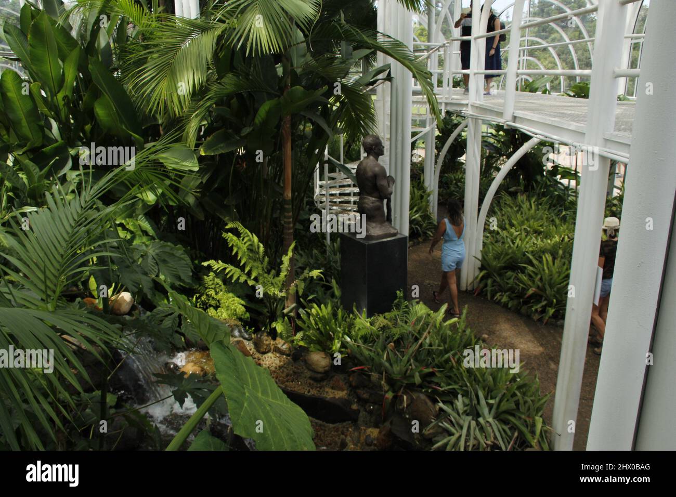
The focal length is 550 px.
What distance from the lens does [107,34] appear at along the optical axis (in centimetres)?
581

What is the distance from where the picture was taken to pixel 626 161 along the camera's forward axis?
296cm

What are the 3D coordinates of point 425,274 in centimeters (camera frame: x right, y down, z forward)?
(132, 39, 828)

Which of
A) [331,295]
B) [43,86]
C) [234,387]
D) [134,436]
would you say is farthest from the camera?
[331,295]

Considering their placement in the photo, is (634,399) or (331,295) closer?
(634,399)

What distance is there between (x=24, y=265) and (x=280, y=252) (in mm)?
4274

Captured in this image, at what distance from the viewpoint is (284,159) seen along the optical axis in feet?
17.8

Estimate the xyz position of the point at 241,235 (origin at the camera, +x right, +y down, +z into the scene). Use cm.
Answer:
(-94, -12, 537)

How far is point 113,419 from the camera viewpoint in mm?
3227

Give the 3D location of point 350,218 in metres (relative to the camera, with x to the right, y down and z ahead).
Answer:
(0.14, -0.34, 6.24)

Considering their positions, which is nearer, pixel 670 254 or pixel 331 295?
pixel 670 254

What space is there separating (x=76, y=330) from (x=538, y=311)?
581 centimetres

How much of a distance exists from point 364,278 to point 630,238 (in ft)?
11.7

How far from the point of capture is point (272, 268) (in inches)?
252

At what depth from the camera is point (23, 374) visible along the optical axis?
1835mm

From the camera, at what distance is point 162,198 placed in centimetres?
511

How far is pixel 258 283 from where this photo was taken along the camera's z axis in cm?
576

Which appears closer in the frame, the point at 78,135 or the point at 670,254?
the point at 670,254

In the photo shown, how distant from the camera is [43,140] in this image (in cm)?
535

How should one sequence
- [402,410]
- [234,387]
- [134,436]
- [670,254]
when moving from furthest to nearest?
[402,410] > [134,436] > [670,254] > [234,387]

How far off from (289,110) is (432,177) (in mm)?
6378

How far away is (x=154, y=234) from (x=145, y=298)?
69 cm

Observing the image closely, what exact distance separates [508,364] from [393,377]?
1347 millimetres
